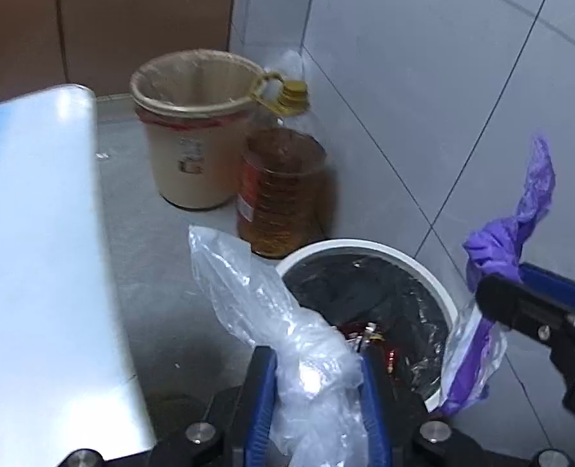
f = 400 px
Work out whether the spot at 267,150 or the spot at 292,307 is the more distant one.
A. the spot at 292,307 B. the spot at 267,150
B. the spot at 267,150

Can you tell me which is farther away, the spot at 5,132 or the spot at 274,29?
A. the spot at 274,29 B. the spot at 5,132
A. the spot at 274,29

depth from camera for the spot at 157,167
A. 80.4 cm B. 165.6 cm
A. 80.4 cm

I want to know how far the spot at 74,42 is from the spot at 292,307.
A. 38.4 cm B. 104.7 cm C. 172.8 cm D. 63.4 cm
B. 104.7 cm

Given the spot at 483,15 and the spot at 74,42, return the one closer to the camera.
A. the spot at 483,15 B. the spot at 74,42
A. the spot at 483,15

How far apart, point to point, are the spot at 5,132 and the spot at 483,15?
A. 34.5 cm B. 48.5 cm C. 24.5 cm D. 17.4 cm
B. 48.5 cm

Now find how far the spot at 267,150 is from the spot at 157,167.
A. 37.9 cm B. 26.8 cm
B. 26.8 cm

